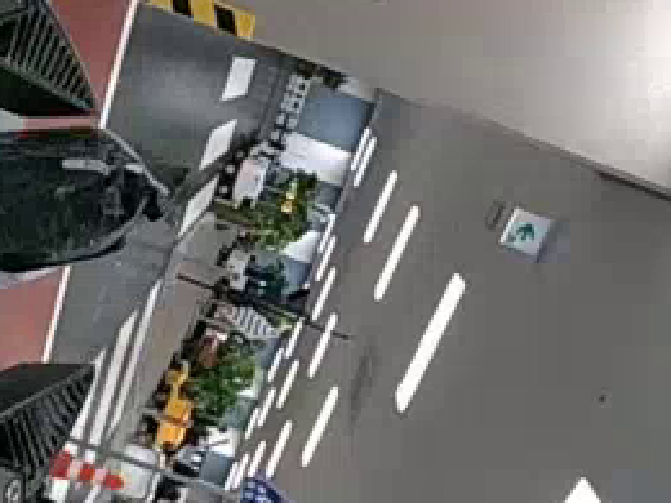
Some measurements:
(1) Can you tell how far the surface at (x=331, y=457) is from the camera?
(a) 12.7 metres (b) 6.5 metres
Solution: b
(2) Which is more close to camera, the surface at (x=550, y=266) or the surface at (x=331, y=364)?
(a) the surface at (x=550, y=266) (b) the surface at (x=331, y=364)
Solution: a
(3) I want to know how far the surface at (x=272, y=16) is from the camera.
(a) 2.1 metres (b) 3.9 metres
Solution: a
(4) Compute the depth of the surface at (x=530, y=254) in camera coordinates.
(a) 1.6 metres (b) 3.6 metres
Solution: b
(5) How much more distant than the surface at (x=569, y=101) is the surface at (x=341, y=331)?
(a) 6.1 metres (b) 10.7 metres
Solution: a
(6) Estimate the real-world distance between the surface at (x=341, y=331) and the surface at (x=331, y=457).
(a) 4.1 metres (b) 7.9 metres (c) 2.1 metres (d) 15.1 metres
Solution: c
